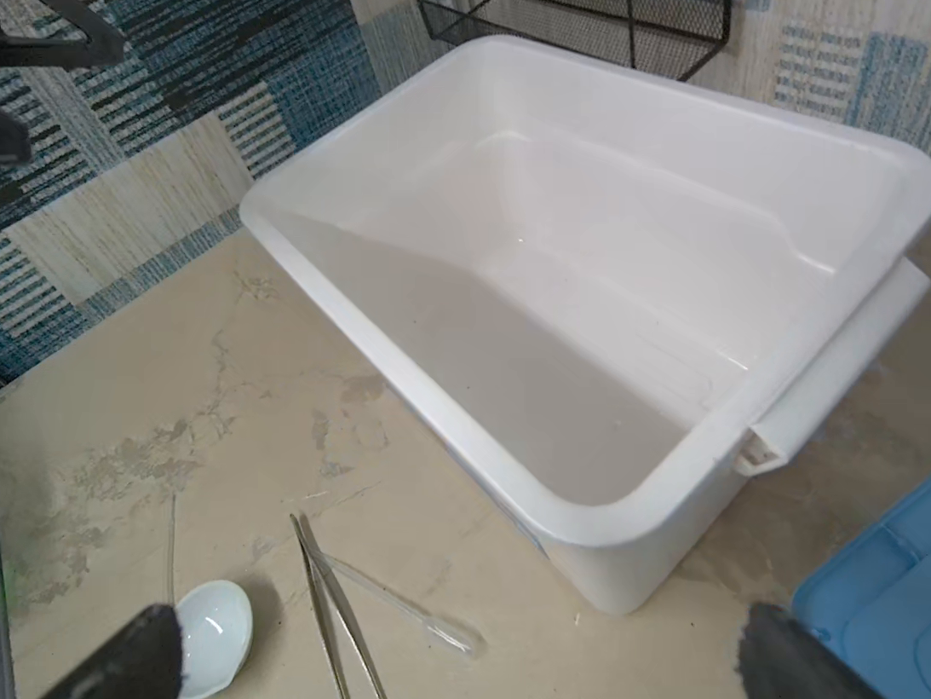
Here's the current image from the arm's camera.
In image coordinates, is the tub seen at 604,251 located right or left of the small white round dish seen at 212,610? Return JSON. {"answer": "right"}
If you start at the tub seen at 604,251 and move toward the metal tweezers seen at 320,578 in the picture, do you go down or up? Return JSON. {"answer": "down"}
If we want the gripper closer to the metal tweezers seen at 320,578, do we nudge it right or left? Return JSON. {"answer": "left"}
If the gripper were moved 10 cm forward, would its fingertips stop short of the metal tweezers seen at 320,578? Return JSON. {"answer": true}
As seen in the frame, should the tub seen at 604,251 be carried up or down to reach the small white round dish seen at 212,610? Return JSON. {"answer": "down"}
